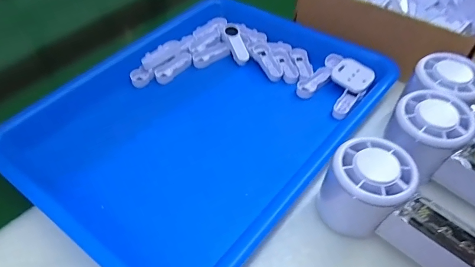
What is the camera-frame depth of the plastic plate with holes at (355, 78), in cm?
37.4
